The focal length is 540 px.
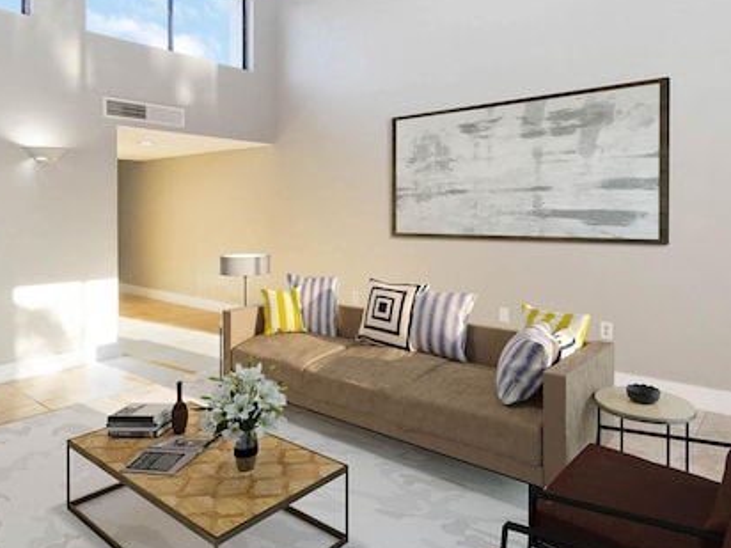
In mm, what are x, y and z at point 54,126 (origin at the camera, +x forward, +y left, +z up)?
(4811, 2779, 1324)

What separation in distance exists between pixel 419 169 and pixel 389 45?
1.34 metres

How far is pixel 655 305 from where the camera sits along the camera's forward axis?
404cm

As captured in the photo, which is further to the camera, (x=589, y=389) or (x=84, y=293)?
(x=84, y=293)

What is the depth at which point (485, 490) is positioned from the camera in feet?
9.22

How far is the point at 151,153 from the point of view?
750 centimetres

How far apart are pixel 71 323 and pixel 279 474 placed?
12.2ft

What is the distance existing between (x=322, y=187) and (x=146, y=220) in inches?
163

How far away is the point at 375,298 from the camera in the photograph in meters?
3.96

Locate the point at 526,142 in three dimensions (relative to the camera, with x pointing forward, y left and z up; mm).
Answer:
(4482, -1354, 1113)

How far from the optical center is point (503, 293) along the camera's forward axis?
480 cm

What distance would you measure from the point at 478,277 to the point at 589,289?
994 mm

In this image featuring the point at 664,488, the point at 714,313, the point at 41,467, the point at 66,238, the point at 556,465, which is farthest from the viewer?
the point at 66,238

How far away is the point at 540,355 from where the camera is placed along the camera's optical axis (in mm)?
2660

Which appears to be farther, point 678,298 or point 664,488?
point 678,298

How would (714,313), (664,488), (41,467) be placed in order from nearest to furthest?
(664,488), (41,467), (714,313)

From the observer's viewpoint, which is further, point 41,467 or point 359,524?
point 41,467

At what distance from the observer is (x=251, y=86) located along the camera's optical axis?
6356mm

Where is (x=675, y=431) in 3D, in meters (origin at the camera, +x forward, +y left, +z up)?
(3.41, -1.92, -0.97)

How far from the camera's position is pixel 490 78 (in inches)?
184

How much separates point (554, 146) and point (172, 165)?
5.95m

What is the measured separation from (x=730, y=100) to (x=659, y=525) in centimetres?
326

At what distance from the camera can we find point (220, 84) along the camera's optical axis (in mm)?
6042
